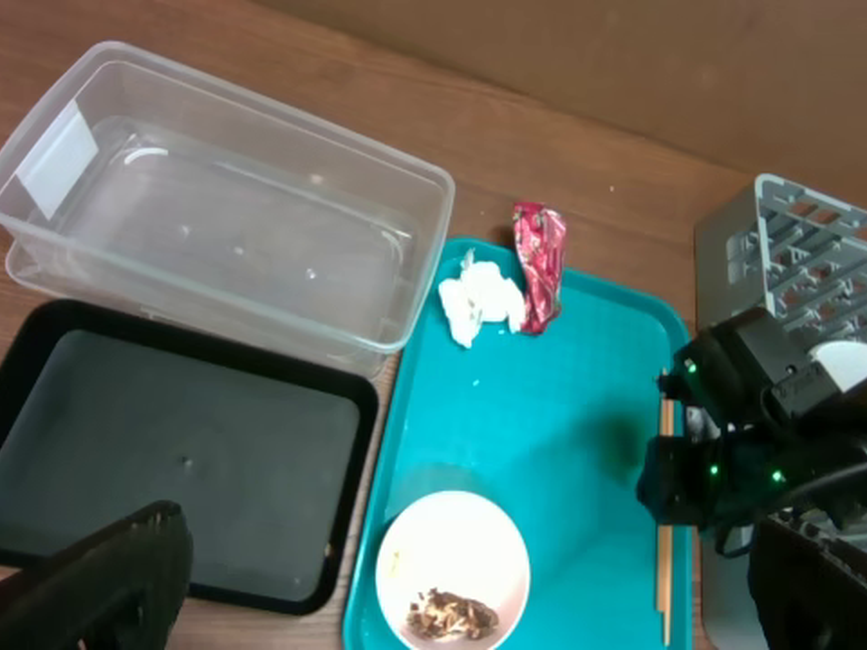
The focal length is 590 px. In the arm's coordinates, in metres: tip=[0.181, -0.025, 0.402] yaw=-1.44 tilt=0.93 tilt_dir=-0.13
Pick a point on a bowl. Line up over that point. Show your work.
Bowl: at (454, 549)
Where the gripper would land: (295, 580)
Offset right in the picture ≈ 0.121 m
Offset up in the picture ≈ 0.025 m
Picture right, in the arm's axes = (cos(yaw), sin(yaw)) = (cos(-1.44), sin(-1.44)) = (0.130, -0.991)
Picture up, in the arm's axes = (-sin(yaw), cos(yaw)) = (0.991, 0.130)
Move = offset right × picture right + offset up × picture up = 0.121 × (0.130, -0.991) + 0.025 × (0.991, 0.130) = (0.041, -0.117) m
Target = tip + move = (0.181, -0.025) + (0.041, -0.117) = (0.222, -0.142) m
Length of the move = √(0.041² + (-0.117)²) = 0.124 m
Lined up before moving (within 0.02 m)? 0.124 ≥ 0.02, so no
